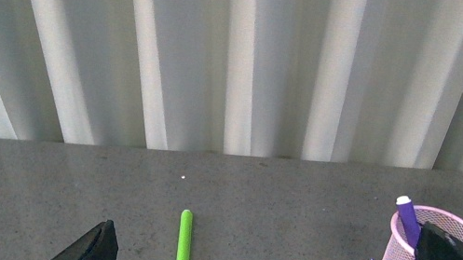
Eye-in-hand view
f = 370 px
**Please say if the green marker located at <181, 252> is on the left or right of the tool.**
Left

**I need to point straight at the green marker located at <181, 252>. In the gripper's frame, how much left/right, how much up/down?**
Left by 6.8 cm; down by 25.9 cm

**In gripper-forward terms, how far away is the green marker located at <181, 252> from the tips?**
~26.2 cm

